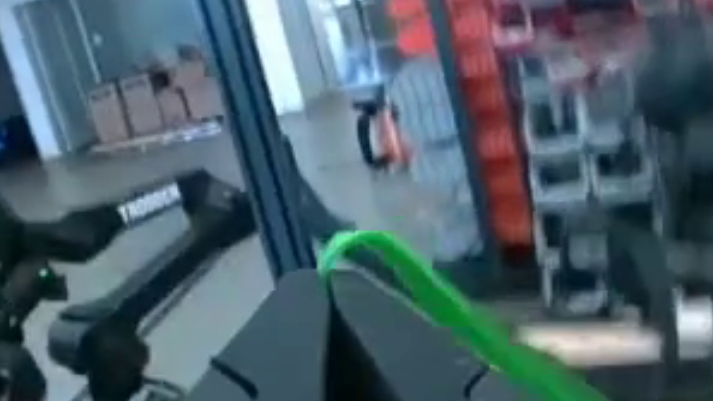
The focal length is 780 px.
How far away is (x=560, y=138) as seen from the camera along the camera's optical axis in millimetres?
2334

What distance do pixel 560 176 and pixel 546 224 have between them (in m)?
0.16

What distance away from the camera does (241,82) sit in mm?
638

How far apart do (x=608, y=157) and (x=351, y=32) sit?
2.90m

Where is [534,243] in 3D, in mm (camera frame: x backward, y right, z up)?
(-2698, 575, -140)

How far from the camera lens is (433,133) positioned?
2.83 metres

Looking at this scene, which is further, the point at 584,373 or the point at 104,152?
the point at 104,152

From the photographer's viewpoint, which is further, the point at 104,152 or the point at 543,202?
the point at 104,152

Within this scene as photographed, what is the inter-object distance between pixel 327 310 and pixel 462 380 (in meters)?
0.02

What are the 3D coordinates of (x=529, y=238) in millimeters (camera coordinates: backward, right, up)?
(-2698, 560, -125)

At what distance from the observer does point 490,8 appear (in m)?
2.42

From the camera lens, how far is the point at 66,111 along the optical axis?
479.0 centimetres

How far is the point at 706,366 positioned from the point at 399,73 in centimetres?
221.5

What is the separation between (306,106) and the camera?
5.14 meters

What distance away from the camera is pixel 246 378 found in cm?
7.2

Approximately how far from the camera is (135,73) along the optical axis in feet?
15.82
